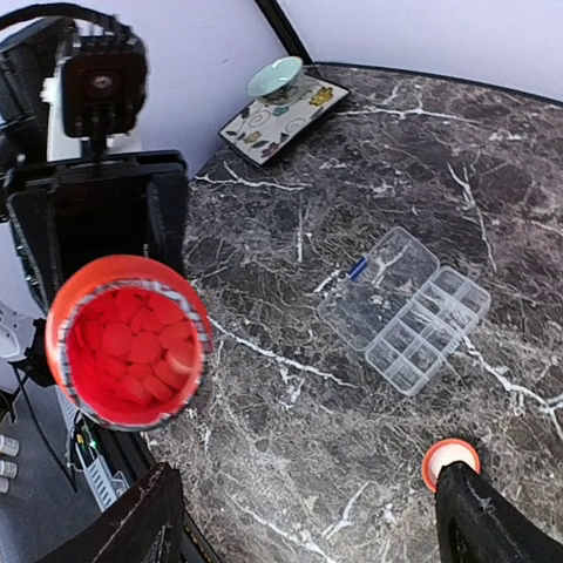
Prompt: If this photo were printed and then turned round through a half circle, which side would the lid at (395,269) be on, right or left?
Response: left

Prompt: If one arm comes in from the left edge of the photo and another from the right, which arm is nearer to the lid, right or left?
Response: right

